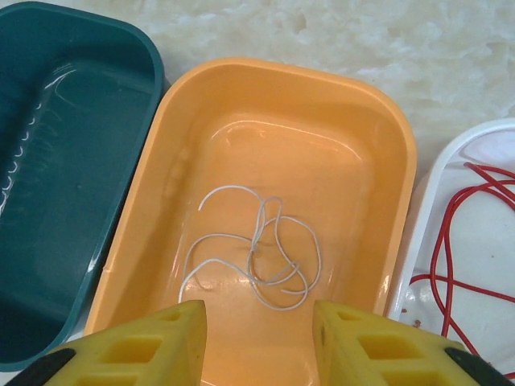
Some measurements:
To tow the white bin @ <418, 209> further from the centre of the photo, which side of it should the rope be tied to, right or left?
Answer: right
Splitting the image down the middle and listing items per half, on which half's list, right or left, does the white bin @ <418, 209> not appear?
Answer: left
